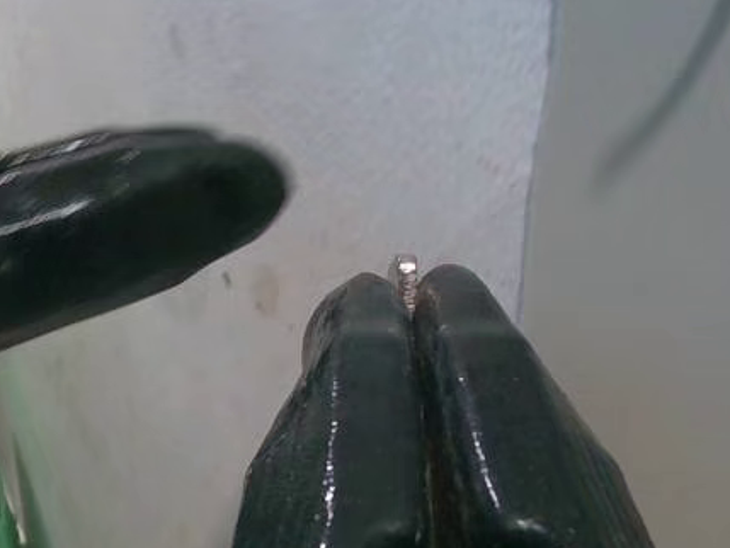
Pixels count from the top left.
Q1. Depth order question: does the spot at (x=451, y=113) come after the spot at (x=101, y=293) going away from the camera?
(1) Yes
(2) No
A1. (1) Yes

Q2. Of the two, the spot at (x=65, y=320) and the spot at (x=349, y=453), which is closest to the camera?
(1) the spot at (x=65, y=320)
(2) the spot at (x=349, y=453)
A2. (2) the spot at (x=349, y=453)

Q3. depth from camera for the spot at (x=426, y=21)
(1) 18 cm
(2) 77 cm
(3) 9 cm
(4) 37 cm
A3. (1) 18 cm

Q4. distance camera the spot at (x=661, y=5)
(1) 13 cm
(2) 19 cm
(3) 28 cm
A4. (1) 13 cm

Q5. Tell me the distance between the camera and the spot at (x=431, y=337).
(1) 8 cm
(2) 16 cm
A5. (1) 8 cm

